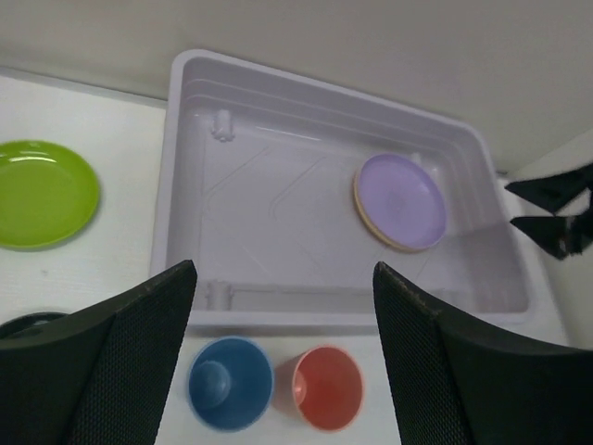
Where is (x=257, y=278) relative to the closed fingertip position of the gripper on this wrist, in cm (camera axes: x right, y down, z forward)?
(-5.1, 6.0, 38.4)

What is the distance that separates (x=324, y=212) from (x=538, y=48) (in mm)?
428

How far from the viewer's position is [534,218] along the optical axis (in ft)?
1.73

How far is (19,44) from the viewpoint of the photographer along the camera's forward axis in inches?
19.61

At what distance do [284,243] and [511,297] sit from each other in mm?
394

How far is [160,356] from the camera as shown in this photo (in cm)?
11.2

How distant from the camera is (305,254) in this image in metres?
0.58

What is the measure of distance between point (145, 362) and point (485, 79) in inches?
27.74

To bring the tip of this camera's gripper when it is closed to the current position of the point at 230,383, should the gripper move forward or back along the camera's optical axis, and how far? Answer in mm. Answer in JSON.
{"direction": "forward", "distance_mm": 299}

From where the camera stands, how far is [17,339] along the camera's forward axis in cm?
7.1

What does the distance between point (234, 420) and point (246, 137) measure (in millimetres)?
436

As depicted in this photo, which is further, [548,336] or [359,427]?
[548,336]

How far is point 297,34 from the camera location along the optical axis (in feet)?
1.71

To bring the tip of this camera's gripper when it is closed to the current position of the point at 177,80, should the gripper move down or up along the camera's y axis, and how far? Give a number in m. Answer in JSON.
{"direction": "up", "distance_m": 0.210}

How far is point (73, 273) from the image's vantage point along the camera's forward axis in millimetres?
445

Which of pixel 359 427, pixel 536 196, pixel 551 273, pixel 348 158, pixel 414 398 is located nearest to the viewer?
pixel 414 398

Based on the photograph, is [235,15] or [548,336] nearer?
[235,15]

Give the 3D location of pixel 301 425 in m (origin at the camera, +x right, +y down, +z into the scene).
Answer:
(0.007, 0.265, 0.480)

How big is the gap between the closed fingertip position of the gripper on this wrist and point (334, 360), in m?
0.32

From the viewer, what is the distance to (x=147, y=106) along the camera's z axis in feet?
1.90

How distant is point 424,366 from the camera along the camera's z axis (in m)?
0.09

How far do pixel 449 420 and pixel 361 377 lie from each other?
361 mm

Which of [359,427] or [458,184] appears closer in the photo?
[359,427]

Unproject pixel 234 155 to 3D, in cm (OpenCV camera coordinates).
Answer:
(-10.1, -11.6, 60.1)

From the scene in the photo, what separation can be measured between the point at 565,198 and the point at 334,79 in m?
0.38

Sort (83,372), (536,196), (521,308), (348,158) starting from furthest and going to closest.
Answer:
(348,158)
(521,308)
(536,196)
(83,372)

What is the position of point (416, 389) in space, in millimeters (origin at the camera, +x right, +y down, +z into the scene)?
(31, 42, 93)
